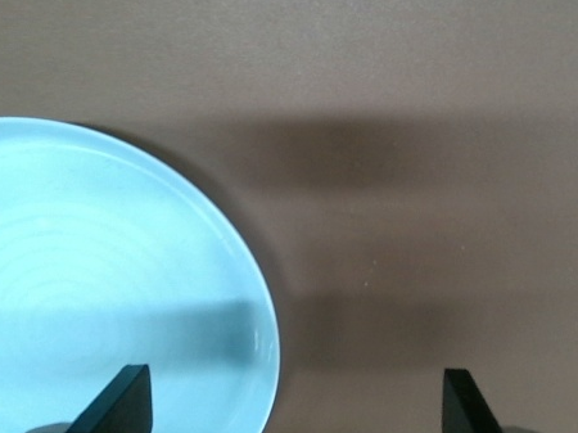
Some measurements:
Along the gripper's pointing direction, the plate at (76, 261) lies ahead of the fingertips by 4.7 cm.
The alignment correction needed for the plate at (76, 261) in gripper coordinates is 9.7 cm left and 2.9 cm up.
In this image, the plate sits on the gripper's left.
